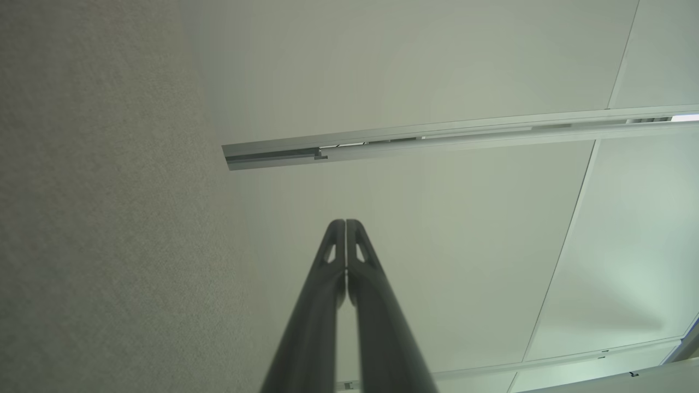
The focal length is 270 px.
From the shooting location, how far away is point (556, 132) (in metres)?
0.542

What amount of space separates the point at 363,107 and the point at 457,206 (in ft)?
0.994

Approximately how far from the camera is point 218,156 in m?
0.332

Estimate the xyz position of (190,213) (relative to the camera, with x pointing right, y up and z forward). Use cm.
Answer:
(-15.3, -0.7, 25.4)

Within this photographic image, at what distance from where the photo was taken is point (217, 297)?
287 millimetres

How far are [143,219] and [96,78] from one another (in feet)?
0.315

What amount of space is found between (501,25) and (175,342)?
638 millimetres

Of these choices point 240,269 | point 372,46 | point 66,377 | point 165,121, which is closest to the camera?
point 66,377

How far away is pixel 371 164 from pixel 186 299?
0.433 metres

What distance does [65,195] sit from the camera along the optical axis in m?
0.136

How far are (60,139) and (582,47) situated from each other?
0.714 meters

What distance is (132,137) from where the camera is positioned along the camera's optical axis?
0.613 feet

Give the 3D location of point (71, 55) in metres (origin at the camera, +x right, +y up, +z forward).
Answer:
(-0.160, 0.086, 0.143)

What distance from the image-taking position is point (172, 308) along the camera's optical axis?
211 mm

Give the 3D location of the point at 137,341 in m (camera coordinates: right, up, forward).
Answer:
(-0.144, -0.092, 0.174)

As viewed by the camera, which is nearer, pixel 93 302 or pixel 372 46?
pixel 93 302

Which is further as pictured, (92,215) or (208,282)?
(208,282)

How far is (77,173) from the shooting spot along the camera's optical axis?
144 mm

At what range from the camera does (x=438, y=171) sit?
57.5cm

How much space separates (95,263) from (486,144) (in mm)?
617

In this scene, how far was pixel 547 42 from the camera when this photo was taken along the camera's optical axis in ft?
1.523

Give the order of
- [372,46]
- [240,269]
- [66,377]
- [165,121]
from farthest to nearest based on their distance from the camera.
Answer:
[372,46] > [240,269] > [165,121] > [66,377]

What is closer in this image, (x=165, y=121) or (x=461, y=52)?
(x=165, y=121)
